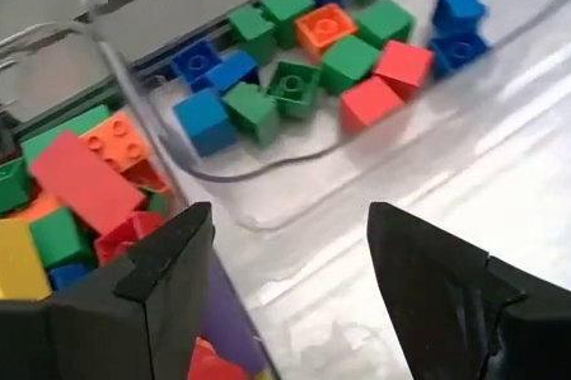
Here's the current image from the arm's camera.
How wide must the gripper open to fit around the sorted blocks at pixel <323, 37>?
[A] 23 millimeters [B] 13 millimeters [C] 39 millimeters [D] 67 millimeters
C
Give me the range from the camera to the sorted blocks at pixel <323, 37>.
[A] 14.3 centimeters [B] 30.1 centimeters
B
